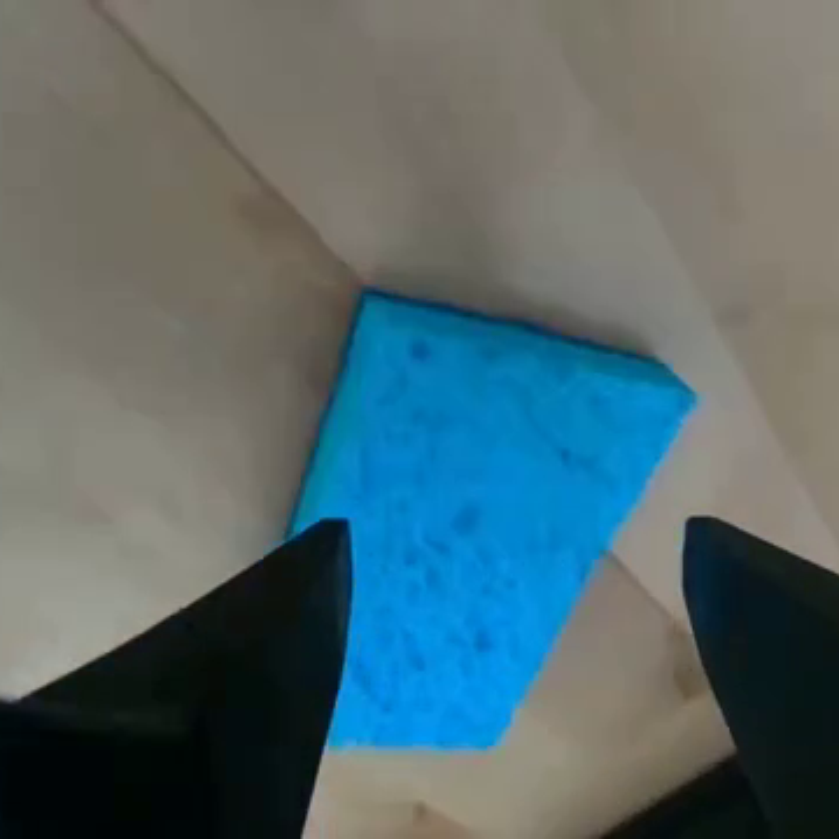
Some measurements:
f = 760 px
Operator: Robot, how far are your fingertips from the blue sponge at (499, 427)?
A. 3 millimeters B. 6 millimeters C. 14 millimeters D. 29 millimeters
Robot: D
